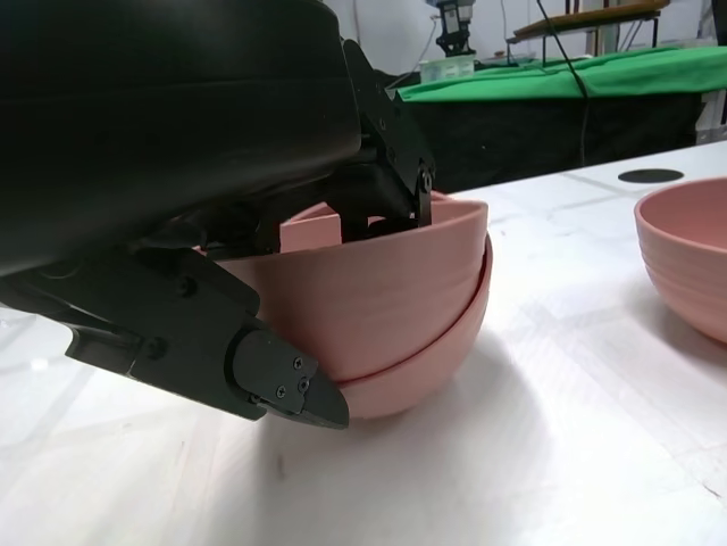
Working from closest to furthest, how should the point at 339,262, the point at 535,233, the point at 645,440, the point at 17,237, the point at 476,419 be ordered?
the point at 17,237
the point at 339,262
the point at 645,440
the point at 476,419
the point at 535,233

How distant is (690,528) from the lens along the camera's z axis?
13.3 centimetres

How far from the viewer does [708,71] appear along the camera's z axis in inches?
33.66

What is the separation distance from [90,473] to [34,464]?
0.04 metres

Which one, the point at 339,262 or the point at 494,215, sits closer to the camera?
the point at 339,262

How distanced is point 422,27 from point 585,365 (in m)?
1.95

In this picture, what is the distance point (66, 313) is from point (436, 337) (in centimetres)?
10.9

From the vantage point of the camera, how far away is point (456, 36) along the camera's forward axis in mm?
1218

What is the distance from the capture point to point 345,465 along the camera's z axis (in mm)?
177

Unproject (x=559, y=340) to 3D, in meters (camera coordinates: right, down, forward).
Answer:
(0.098, 0.035, 0.231)

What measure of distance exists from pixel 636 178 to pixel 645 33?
1048mm

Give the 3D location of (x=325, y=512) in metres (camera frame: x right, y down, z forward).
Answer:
(-0.016, 0.085, 0.159)

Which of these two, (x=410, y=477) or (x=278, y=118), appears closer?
(x=278, y=118)

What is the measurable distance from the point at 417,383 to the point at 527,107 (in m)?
0.82

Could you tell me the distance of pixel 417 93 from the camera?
84.2cm

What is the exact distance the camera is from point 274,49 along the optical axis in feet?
0.23

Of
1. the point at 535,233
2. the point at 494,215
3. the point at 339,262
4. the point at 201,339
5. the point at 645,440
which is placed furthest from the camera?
the point at 494,215

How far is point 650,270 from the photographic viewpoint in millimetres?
211

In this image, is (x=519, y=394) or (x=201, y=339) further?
(x=519, y=394)

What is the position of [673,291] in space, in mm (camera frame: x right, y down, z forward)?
(135, 8, 199)

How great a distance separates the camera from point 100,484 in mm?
189

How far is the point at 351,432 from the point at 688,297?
0.509ft

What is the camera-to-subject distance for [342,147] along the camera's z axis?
0.273 ft
